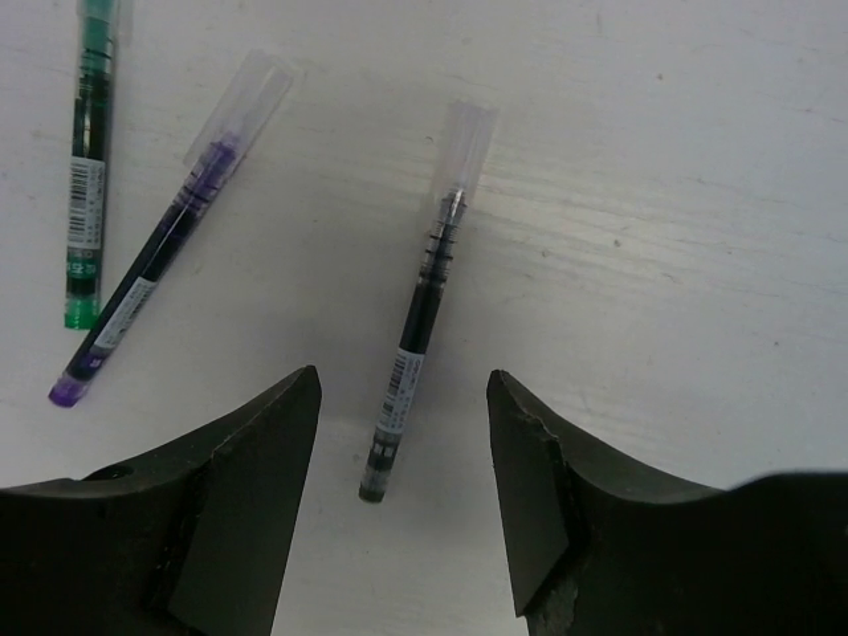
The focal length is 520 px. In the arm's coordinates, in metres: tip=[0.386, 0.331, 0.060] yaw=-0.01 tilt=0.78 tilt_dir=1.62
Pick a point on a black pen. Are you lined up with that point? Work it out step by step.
Black pen: at (422, 312)
Where the gripper would land if it went straight down: (410, 364)
Gap right in the image ≈ 0.004 m
Gap up in the image ≈ 0.019 m
Image right, in the arm's axes = (cos(yaw), sin(yaw)) = (cos(-0.01), sin(-0.01)) = (1.000, -0.010)
Image up, in the arm's axes = (-sin(yaw), cos(yaw)) = (0.010, 1.000)
Move = gap right × image right + gap up × image up = 0.004 × (1.000, -0.010) + 0.019 × (0.010, 1.000) = (0.004, 0.019) m
New position = tip + move = (0.386, 0.331) + (0.004, 0.019) = (0.390, 0.350) m
Distance to move = √(0.004² + 0.019²) = 0.019 m
Lined up (within 0.02 m)? 0.019 < 0.02, so yes
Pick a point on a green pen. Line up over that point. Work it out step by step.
Green pen: at (92, 147)
Where the gripper would land if it went straight down: (410, 364)
Gap right in the image ≈ -0.106 m
Gap up in the image ≈ 0.072 m
Image right, in the arm's axes = (cos(yaw), sin(yaw)) = (cos(-0.01), sin(-0.01)) = (1.000, -0.010)
Image up, in the arm's axes = (-sin(yaw), cos(yaw)) = (0.010, 1.000)
Move = gap right × image right + gap up × image up = -0.106 × (1.000, -0.010) + 0.072 × (0.010, 1.000) = (-0.105, 0.073) m
New position = tip + move = (0.386, 0.331) + (-0.105, 0.073) = (0.281, 0.404) m
Distance to move = √((-0.105)² + 0.073²) = 0.128 m
Lined up to begin with (within 0.02 m)? 0.128 ≥ 0.02, so no
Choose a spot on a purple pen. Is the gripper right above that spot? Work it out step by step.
Purple pen: at (147, 284)
Where the gripper would land if it went straight down: (410, 364)
Gap right in the image ≈ -0.090 m
Gap up in the image ≈ 0.027 m
Image right, in the arm's axes = (cos(yaw), sin(yaw)) = (cos(-0.01), sin(-0.01)) = (1.000, -0.010)
Image up, in the arm's axes = (-sin(yaw), cos(yaw)) = (0.010, 1.000)
Move = gap right × image right + gap up × image up = -0.090 × (1.000, -0.010) + 0.027 × (0.010, 1.000) = (-0.090, 0.028) m
New position = tip + move = (0.386, 0.331) + (-0.090, 0.028) = (0.296, 0.359) m
Distance to move = √((-0.090)² + 0.028²) = 0.094 m
Lined up (within 0.02 m)? 0.094 ≥ 0.02, so no
